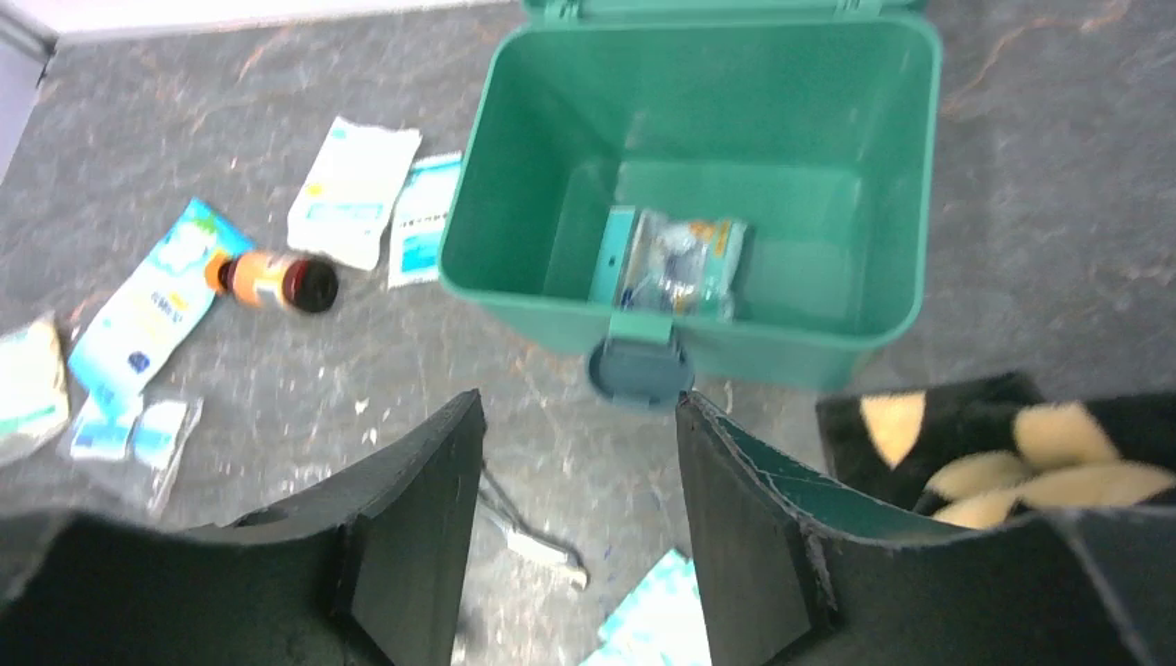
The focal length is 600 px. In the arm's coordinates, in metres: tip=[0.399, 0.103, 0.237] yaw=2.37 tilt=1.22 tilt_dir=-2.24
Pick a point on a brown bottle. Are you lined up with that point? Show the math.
Brown bottle: at (287, 280)
Where the gripper would land if it went straight down: (681, 476)
Gap right in the image ≈ -0.265 m
Gap up in the image ≈ 0.136 m
Image right, in the arm's axes = (cos(yaw), sin(yaw)) = (cos(2.37), sin(2.37)) = (-0.717, 0.697)
Image up, in the arm's axes = (-sin(yaw), cos(yaw)) = (-0.697, -0.717)
Move = gap right × image right + gap up × image up = -0.265 × (-0.717, 0.697) + 0.136 × (-0.697, -0.717) = (0.095, -0.282) m
New position = tip + move = (0.399, 0.103) + (0.095, -0.282) = (0.494, -0.179) m
Length of the move = √(0.095² + (-0.282)²) = 0.298 m
Lined up (within 0.02 m)? 0.298 ≥ 0.02, so no
